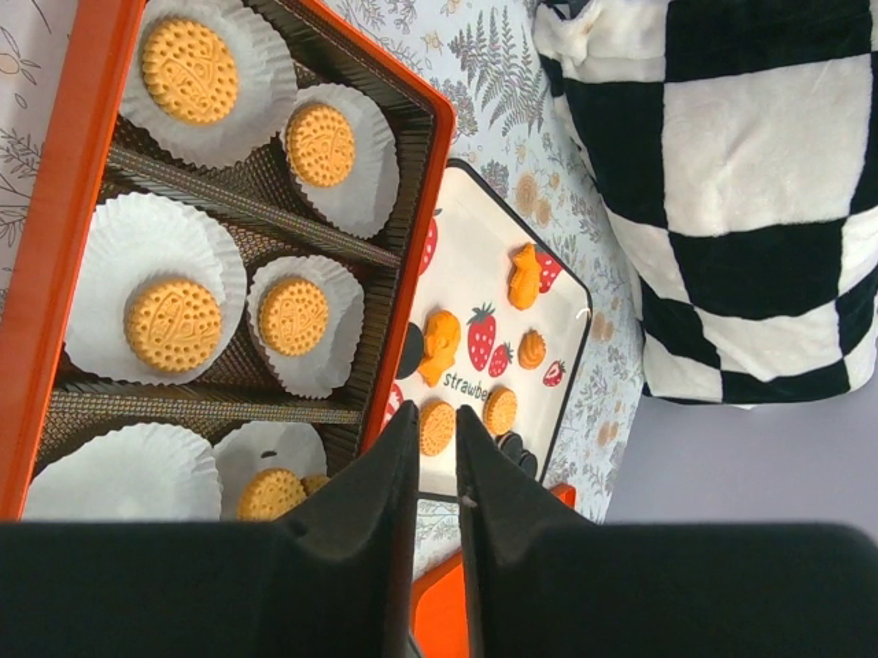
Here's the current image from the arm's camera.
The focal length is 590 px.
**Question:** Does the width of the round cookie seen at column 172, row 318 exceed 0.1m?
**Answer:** No

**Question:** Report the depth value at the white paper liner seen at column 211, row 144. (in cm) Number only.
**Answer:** 30.6

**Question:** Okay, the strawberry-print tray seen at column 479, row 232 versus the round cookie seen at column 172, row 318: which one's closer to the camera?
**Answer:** round cookie

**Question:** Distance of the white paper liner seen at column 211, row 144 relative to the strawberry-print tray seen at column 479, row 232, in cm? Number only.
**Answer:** 26.5

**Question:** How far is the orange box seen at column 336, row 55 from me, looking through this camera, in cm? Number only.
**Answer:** 33.2

